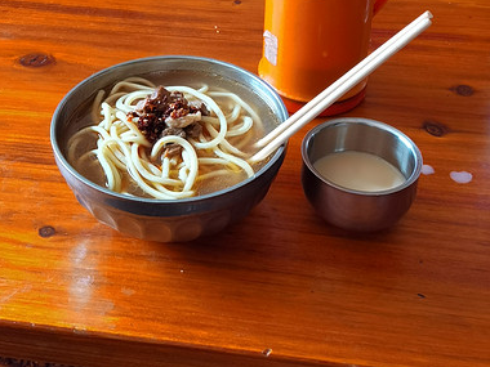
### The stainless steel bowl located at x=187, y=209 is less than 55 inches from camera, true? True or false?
true

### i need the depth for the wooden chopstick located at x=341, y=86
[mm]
~752 millimeters

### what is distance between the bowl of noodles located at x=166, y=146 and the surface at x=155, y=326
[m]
~0.14 meters

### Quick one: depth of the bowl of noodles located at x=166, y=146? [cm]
~76 centimeters

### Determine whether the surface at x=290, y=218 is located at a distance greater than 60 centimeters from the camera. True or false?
true

